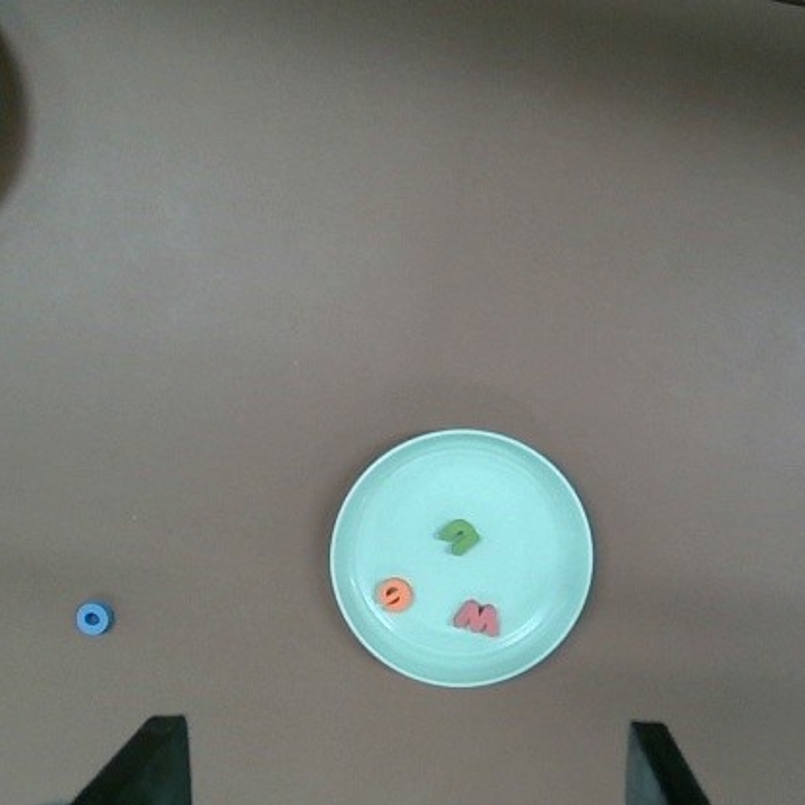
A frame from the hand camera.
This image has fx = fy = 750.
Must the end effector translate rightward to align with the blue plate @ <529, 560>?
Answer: yes
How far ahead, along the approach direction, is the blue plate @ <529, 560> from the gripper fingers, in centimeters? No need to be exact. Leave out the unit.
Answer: 41
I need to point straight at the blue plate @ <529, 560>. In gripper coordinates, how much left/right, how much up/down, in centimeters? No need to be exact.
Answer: right: 7, then down: 6
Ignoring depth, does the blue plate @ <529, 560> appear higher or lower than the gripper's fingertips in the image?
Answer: higher
